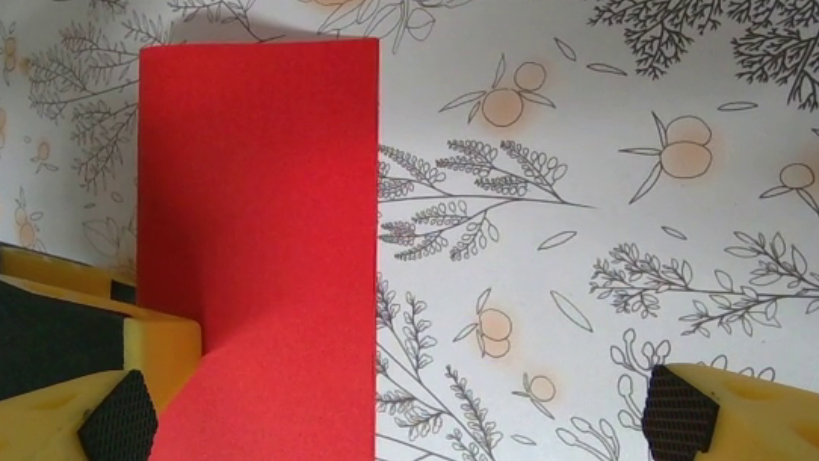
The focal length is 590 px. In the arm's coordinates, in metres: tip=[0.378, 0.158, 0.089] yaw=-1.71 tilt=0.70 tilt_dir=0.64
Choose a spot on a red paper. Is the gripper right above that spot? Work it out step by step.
Red paper: at (259, 133)
Going straight down, the gripper lands at: (540, 311)
Error right in the picture ≈ -0.088 m
Error up in the picture ≈ 0.052 m
Picture right, in the arm's axes = (cos(yaw), sin(yaw)) = (cos(-1.71), sin(-1.71)) = (-0.139, -0.990)
Picture up, in the arm's axes = (-sin(yaw), cos(yaw)) = (0.990, -0.139)
Move = error right * picture right + error up * picture up = -0.088 * (-0.139, -0.990) + 0.052 * (0.990, -0.139) = (0.064, 0.080) m
New position = tip + move = (0.378, 0.158) + (0.064, 0.080) = (0.442, 0.238) m
Length of the move = sqrt(0.064^2 + 0.080^2) = 0.102 m
Lined up (within 0.02 m)? 0.102 >= 0.02, so no
